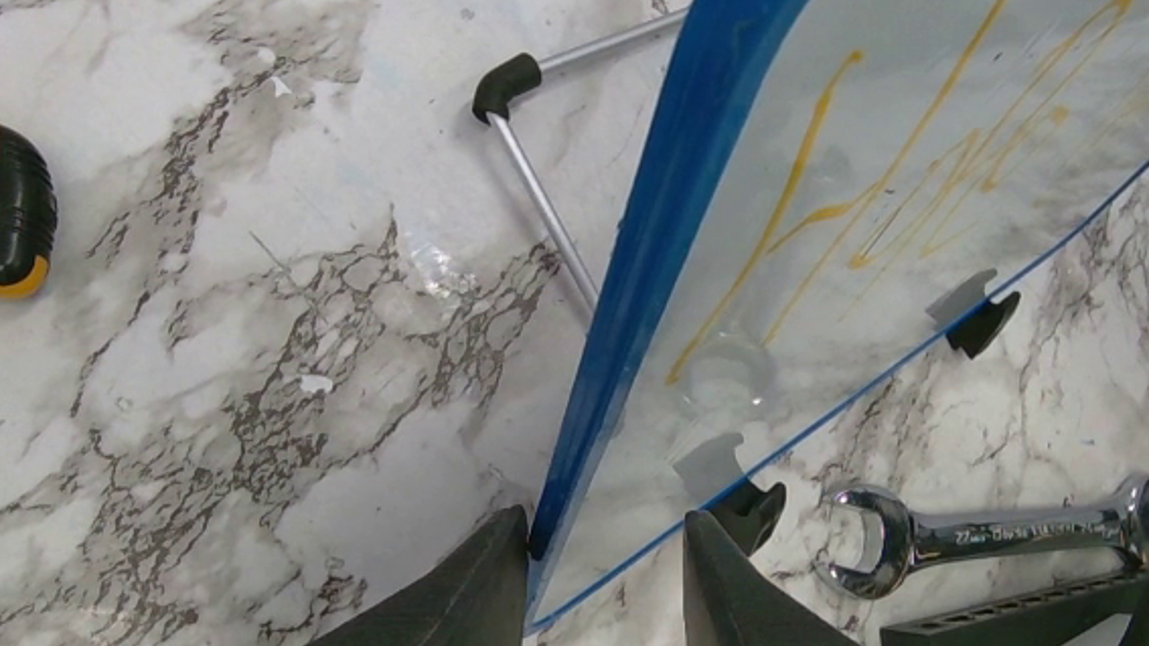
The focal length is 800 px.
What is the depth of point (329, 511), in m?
0.218
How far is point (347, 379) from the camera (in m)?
0.224
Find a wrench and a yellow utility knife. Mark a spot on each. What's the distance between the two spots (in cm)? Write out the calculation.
Wrench: at (1117, 521), depth ~ 36.1 cm
Yellow utility knife: at (19, 187), depth ~ 18.1 cm
Difference across the image ~ 37.5 cm
Depth difference = 36.1 - 18.1 = 18.0 cm
Total distance = sqrt(difference across the image**2 + depth difference**2) = sqrt(37.5**2 + 18.0**2) = 41.6 cm
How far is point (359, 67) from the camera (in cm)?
23.6
